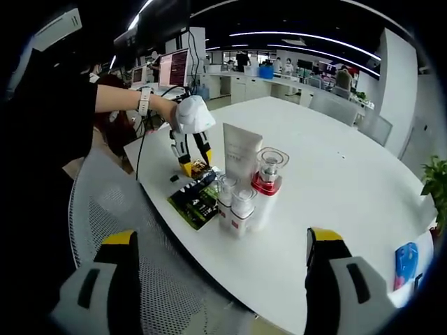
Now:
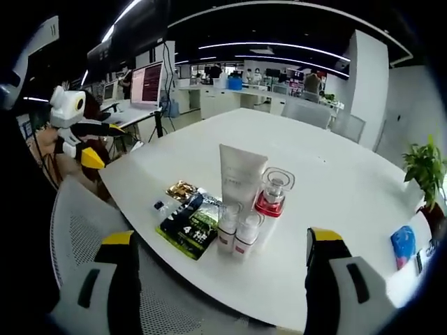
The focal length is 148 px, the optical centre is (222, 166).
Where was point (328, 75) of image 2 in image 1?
[361, 72]
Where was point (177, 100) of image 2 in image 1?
[207, 85]
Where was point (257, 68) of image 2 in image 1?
[288, 58]
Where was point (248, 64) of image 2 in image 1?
[280, 54]
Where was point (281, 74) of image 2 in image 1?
[314, 66]
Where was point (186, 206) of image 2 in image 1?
[199, 182]
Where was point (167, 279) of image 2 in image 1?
[168, 244]
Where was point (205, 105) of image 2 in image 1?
[236, 92]
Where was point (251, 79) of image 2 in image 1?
[282, 69]
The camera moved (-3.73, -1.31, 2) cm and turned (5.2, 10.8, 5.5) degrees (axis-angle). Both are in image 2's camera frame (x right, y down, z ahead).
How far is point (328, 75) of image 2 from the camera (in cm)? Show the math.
In image 1: (361, 72)
Lens distortion: too large to triangulate
Depth by eye ≈ 328.4 cm
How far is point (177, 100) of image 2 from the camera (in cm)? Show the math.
In image 1: (207, 85)
Lens distortion: too large to triangulate
Depth by eye ≈ 337.8 cm
